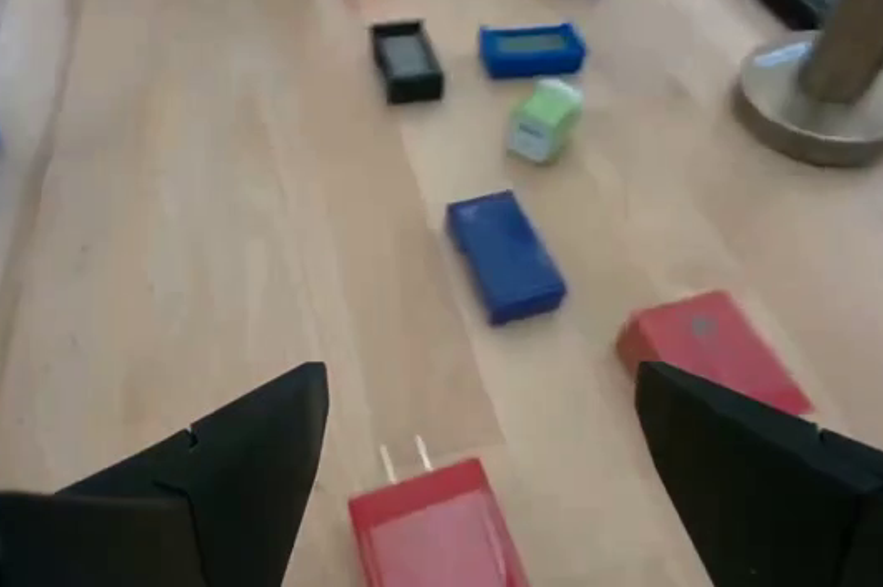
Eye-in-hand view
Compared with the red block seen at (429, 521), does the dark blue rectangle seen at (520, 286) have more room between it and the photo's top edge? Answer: no
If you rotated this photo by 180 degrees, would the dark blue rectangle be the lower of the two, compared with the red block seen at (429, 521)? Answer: yes
